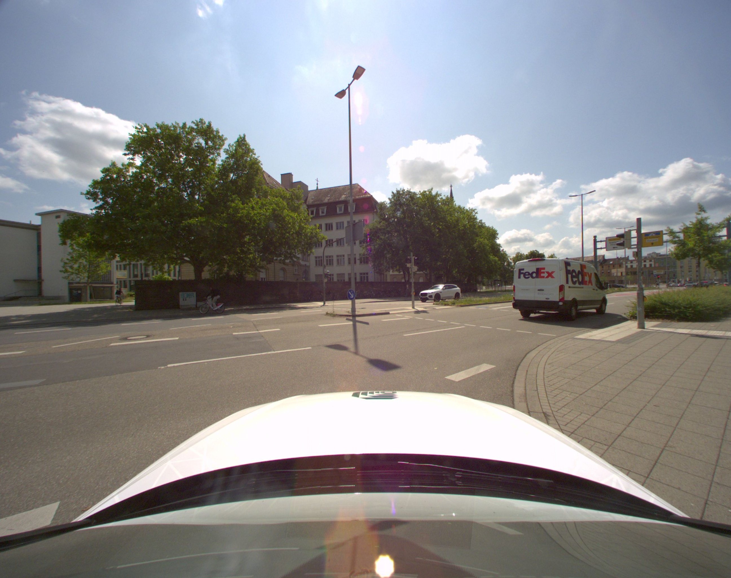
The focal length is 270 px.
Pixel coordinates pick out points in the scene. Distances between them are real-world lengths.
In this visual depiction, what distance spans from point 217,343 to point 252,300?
20.7 metres

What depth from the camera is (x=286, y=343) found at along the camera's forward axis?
7356 millimetres

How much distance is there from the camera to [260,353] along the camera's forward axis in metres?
6.31

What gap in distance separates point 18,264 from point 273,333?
55962mm

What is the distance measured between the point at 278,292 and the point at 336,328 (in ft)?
67.4

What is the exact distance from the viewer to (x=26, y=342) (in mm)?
7791

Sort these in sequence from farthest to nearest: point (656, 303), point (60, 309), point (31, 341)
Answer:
point (60, 309) → point (656, 303) → point (31, 341)

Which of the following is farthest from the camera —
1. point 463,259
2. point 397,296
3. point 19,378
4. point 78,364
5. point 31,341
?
point 463,259

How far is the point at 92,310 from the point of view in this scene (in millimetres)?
21942

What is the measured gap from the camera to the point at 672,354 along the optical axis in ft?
17.7

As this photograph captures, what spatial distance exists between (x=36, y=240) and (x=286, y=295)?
141ft

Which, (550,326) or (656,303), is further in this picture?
(656,303)

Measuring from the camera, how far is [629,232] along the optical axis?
8.84 meters

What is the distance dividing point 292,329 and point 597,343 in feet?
28.7

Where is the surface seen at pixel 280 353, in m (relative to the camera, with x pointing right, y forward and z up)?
(-2.07, 6.27, -1.48)

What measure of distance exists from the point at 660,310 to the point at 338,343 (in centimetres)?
1250

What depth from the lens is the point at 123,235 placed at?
19652 mm

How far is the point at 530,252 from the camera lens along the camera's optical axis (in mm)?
76553

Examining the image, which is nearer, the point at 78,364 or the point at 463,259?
the point at 78,364

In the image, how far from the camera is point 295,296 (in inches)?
1171

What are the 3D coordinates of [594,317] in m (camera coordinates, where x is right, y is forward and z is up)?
(9.81, 11.97, -1.32)

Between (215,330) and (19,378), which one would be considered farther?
(215,330)

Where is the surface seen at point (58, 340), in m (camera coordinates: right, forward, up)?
(-8.96, 7.86, -1.51)
